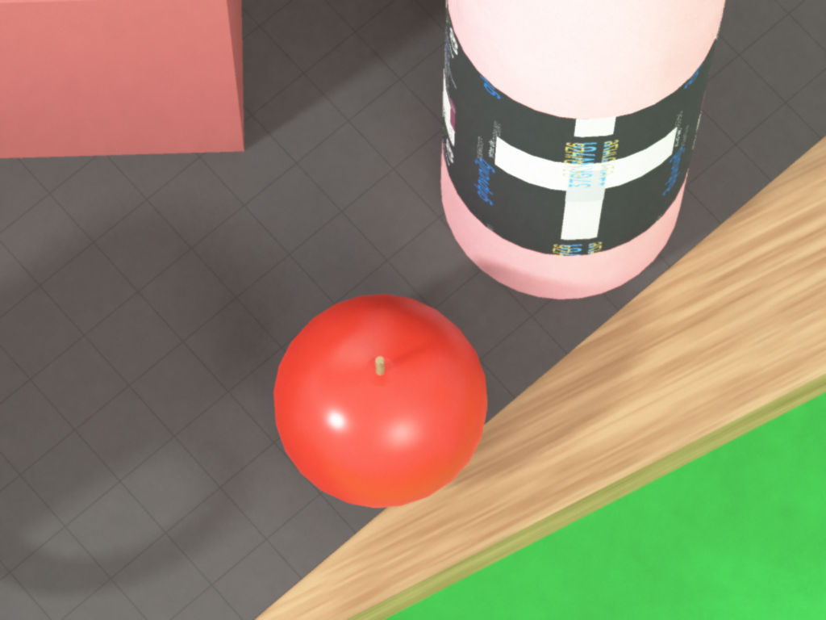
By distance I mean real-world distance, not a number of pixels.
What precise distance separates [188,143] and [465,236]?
93mm

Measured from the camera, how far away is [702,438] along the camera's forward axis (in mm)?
1071

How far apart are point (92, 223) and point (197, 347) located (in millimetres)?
53

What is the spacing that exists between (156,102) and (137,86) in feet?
0.046

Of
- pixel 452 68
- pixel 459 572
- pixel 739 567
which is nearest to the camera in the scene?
pixel 452 68

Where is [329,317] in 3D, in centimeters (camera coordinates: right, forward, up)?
(-2.5, 102.5, -0.2)

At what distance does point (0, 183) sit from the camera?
1.091 meters

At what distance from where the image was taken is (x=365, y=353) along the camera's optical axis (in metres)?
1.012

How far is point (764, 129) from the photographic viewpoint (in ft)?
3.601

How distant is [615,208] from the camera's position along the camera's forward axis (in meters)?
1.008

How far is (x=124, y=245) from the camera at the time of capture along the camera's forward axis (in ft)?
3.558

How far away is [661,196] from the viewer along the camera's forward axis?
1024 millimetres

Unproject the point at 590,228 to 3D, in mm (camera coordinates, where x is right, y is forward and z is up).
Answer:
(52, 1019, 24)

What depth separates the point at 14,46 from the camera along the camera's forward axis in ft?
3.313

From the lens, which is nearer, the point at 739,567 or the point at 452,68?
the point at 452,68

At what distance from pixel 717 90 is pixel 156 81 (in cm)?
18.5

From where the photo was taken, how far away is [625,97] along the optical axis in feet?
3.037

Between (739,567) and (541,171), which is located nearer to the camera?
(541,171)

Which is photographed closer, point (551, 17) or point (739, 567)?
point (551, 17)

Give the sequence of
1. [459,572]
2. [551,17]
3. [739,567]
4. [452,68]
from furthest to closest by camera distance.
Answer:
[739,567] > [459,572] > [452,68] > [551,17]

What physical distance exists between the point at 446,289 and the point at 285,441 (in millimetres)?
85

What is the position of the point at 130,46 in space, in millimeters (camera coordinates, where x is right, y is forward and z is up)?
(-83, 1013, 77)

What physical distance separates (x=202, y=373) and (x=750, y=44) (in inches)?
8.09
